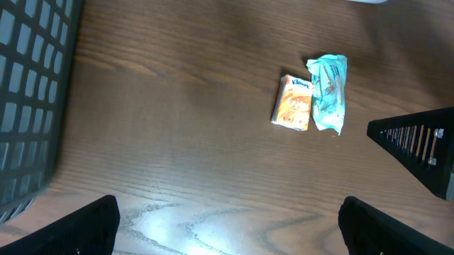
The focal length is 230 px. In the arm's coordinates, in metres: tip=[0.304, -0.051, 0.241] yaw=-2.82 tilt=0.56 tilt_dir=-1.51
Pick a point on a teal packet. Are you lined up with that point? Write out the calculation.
Teal packet: pixel (327, 67)
Where the gripper would land: (200, 164)
Offset right in the picture ≈ 0.180 m
Offset up in the picture ≈ 0.145 m
Picture right, in the arm's axes = (cos(yaw), sin(yaw)) = (cos(-2.82), sin(-2.82)) = (-0.949, -0.316)
Picture up, in the arm's axes = (-sin(yaw), cos(yaw)) = (0.316, -0.949)
Move = offset right * picture right + offset up * picture up = 0.180 * (-0.949, -0.316) + 0.145 * (0.316, -0.949) = (-0.125, -0.194) m
New position = tip + move = (0.304, -0.051) + (-0.125, -0.194) = (0.179, -0.245) m
Length of the move = sqrt((-0.125)^2 + (-0.194)^2) = 0.231 m
Lined up (within 0.02 m)? 0.231 >= 0.02, so no
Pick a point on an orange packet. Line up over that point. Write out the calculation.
Orange packet: pixel (292, 109)
Where the gripper would land: (200, 164)
Offset right in the picture ≈ 0.128 m
Offset up in the picture ≈ 0.082 m
Picture right, in the arm's axes = (cos(yaw), sin(yaw)) = (cos(-2.82), sin(-2.82)) = (-0.949, -0.316)
Picture up, in the arm's axes = (-sin(yaw), cos(yaw)) = (0.316, -0.949)
Move = offset right * picture right + offset up * picture up = 0.128 * (-0.949, -0.316) + 0.082 * (0.316, -0.949) = (-0.096, -0.118) m
New position = tip + move = (0.304, -0.051) + (-0.096, -0.118) = (0.208, -0.169) m
Length of the move = sqrt((-0.096)^2 + (-0.118)^2) = 0.152 m
Lined up already (within 0.02 m)? 0.152 >= 0.02, so no
